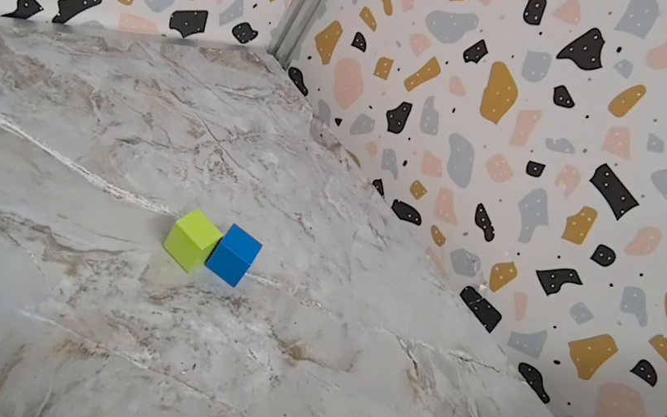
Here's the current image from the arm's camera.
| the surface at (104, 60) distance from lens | 21 inches |
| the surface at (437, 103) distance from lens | 28 inches |
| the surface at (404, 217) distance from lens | 30 inches |
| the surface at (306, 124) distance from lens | 28 inches |
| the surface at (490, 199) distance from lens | 27 inches |
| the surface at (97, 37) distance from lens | 22 inches |
